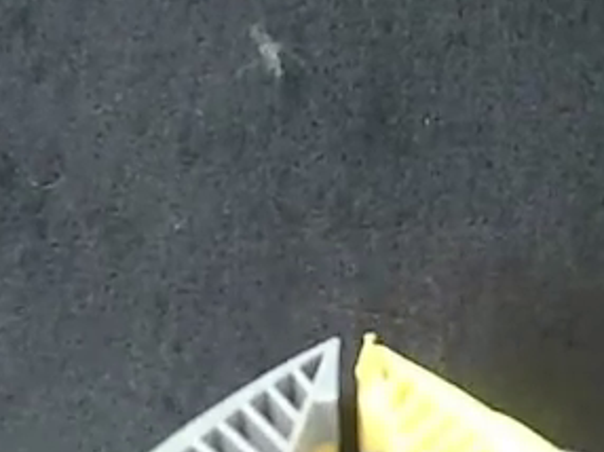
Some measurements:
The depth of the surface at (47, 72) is 18.6 centimeters.
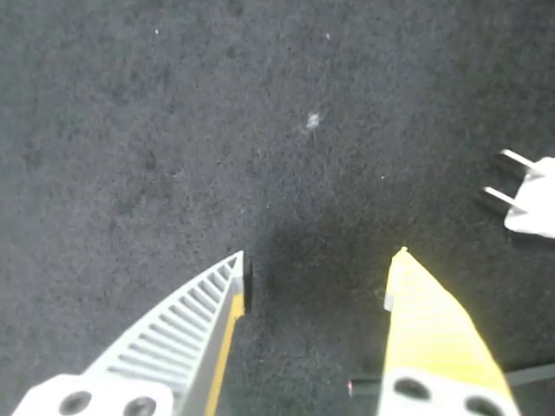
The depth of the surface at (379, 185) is 13.1 centimeters.
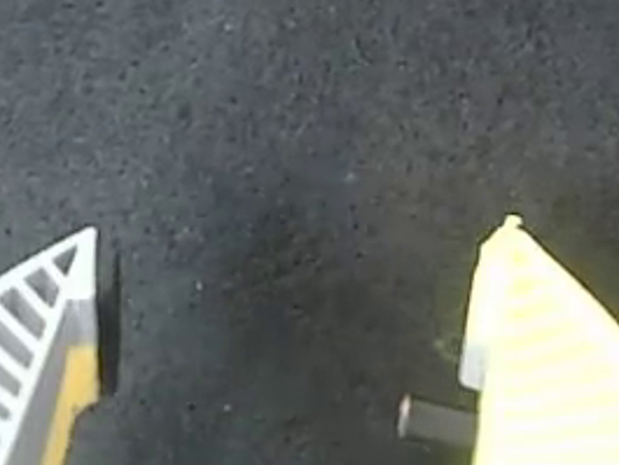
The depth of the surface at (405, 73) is 15.2 centimeters.
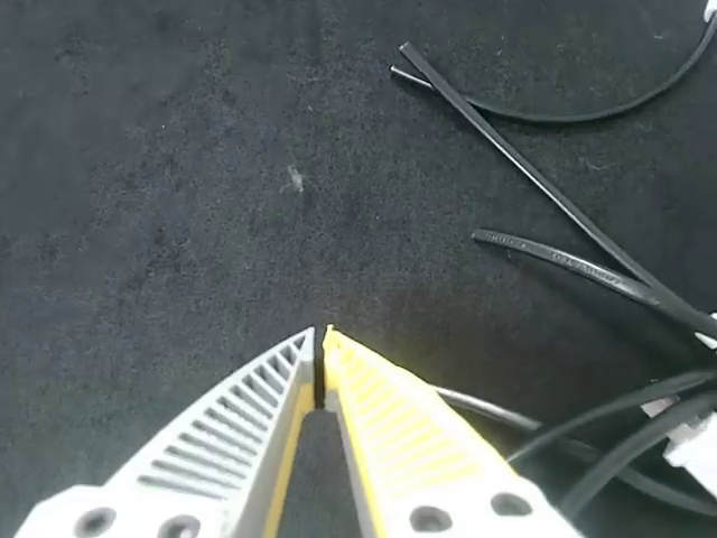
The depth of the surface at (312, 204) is 17.9 centimeters.
